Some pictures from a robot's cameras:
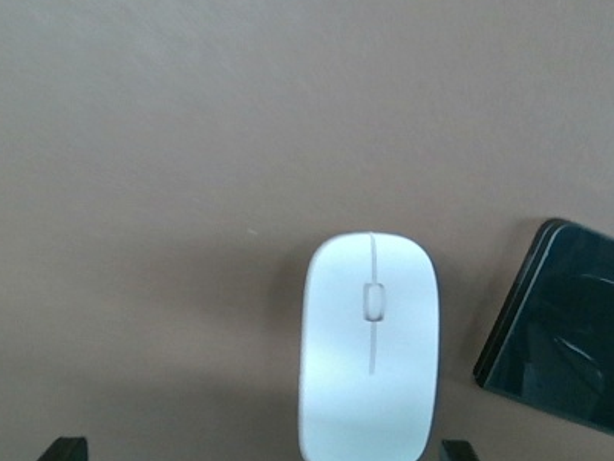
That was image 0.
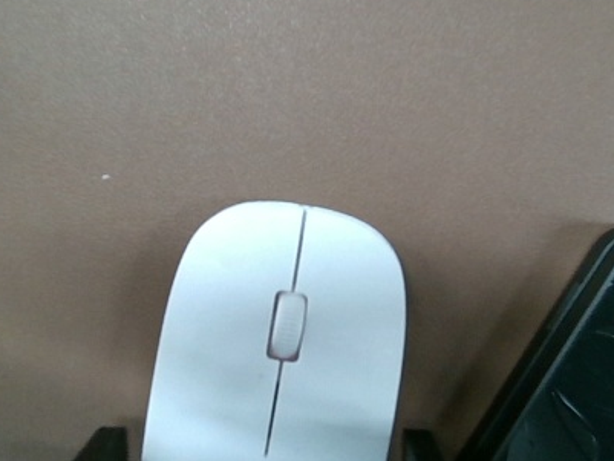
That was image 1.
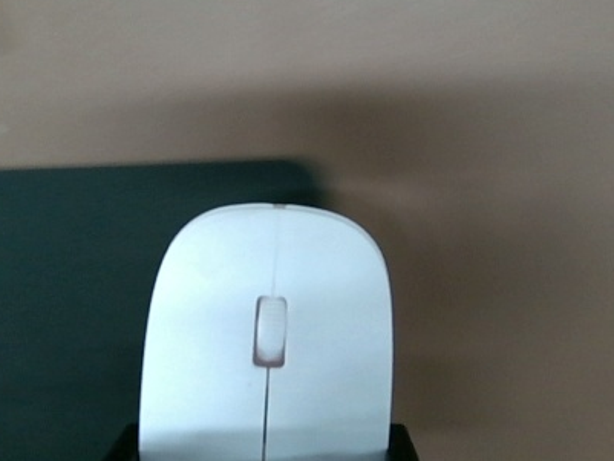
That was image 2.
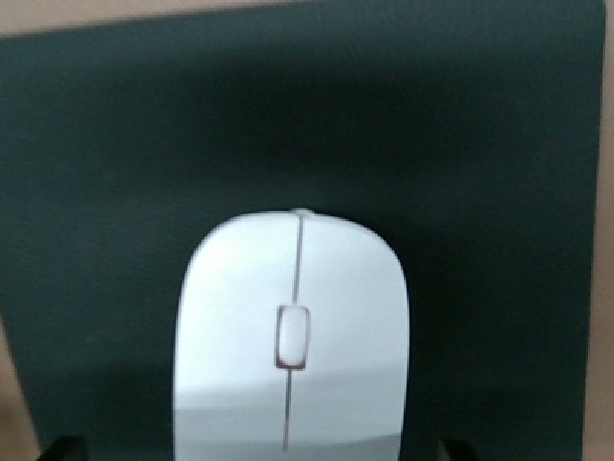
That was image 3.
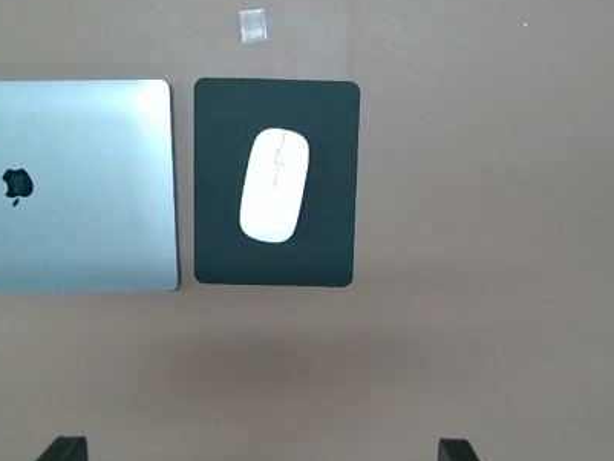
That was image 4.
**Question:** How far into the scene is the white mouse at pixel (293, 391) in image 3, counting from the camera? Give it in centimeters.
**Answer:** 15.1

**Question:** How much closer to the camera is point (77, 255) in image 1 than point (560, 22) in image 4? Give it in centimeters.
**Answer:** 42.1

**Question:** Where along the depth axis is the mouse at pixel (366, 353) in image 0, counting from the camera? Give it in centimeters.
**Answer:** 25.2

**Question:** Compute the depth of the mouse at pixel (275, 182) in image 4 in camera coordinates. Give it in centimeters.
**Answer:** 59.0

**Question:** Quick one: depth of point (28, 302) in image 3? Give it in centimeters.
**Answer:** 16.4

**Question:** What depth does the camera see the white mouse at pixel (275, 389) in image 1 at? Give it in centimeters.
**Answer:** 14.4

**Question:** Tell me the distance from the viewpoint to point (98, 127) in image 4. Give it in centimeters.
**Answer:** 57.6

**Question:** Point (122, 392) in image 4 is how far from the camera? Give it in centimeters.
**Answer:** 63.3

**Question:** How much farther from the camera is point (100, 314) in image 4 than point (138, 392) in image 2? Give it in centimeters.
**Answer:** 40.4

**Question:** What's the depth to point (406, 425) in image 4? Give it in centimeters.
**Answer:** 64.6

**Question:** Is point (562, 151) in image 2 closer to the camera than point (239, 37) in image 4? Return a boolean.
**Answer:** True

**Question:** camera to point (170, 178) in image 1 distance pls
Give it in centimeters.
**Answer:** 15.1

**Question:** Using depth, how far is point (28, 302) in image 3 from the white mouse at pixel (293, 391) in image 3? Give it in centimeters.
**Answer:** 7.8

